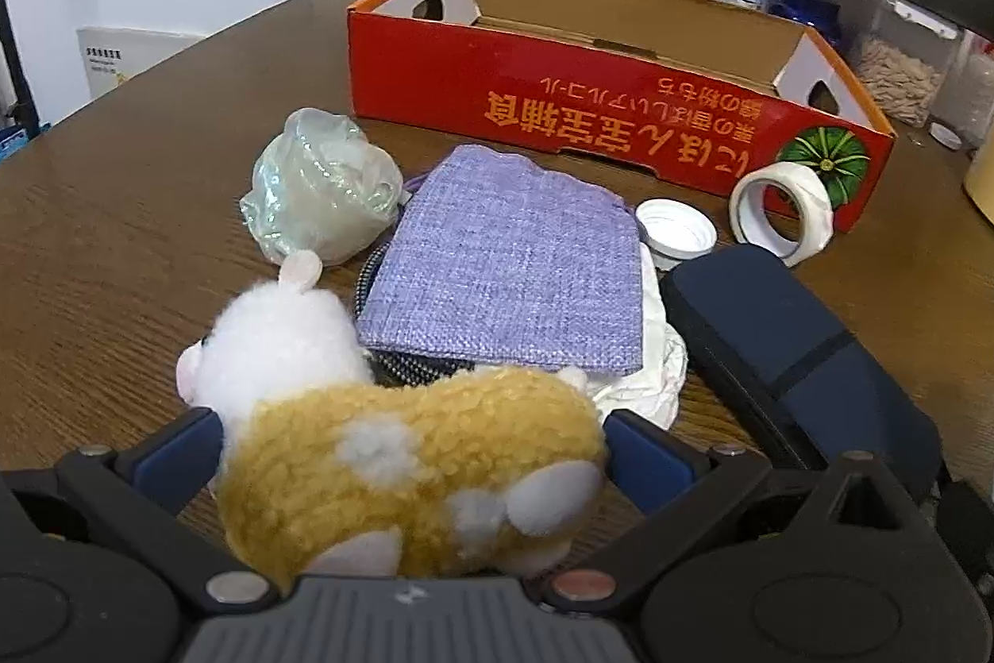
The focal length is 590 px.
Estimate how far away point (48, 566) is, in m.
0.053
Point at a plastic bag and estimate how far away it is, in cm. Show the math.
Pixel: (326, 192)
Opposite edges: (263, 252), (367, 142)
Size in the image = √((367 − 263)² + (252 − 142)²) = 151 px
Real size ≈ 6.3 cm
Distance from the camera = focal length × real size ÷ size in the image = 590 × 6.3 ÷ 151 = 24.6 cm
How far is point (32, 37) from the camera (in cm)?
117.3
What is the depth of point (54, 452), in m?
0.183
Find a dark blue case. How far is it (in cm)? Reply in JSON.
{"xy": [811, 396], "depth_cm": 17.2}
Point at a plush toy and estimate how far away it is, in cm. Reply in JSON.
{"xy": [471, 472], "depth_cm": 12.7}
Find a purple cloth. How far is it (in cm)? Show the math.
Pixel: (511, 260)
Opposite edges: (391, 243), (640, 272)
Size in the image = √((640 − 391)² + (272 − 243)²) = 251 px
Real size ≈ 9.7 cm
Distance from the camera = focal length × real size ÷ size in the image = 590 × 9.7 ÷ 251 = 22.8 cm
